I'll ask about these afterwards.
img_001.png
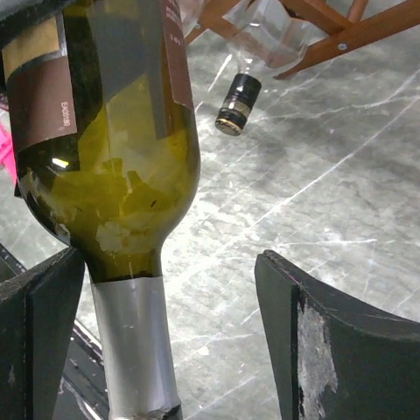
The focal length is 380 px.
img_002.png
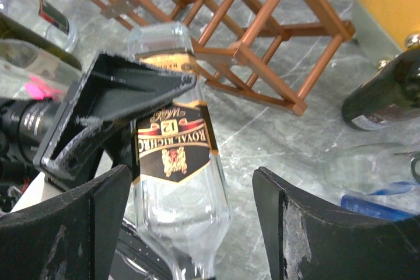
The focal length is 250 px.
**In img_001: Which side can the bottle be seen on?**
Left.

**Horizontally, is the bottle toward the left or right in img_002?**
Right.

